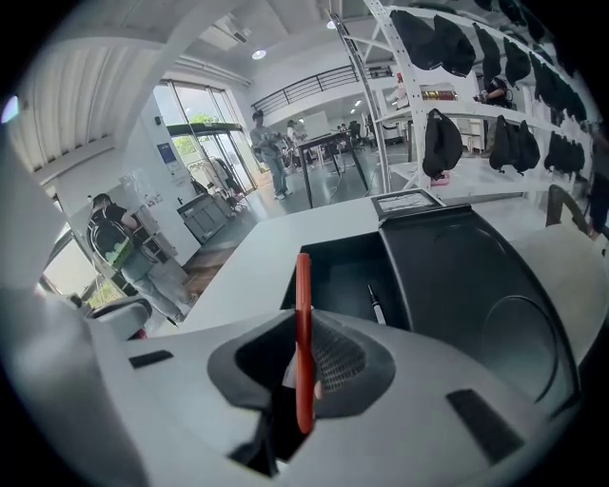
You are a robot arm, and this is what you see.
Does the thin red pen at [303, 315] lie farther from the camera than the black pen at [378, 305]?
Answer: No.
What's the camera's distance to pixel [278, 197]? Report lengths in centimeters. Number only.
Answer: 280
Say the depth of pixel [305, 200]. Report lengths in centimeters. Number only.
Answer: 213
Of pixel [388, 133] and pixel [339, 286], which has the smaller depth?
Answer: pixel [339, 286]
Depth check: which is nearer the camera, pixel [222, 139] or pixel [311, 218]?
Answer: pixel [311, 218]
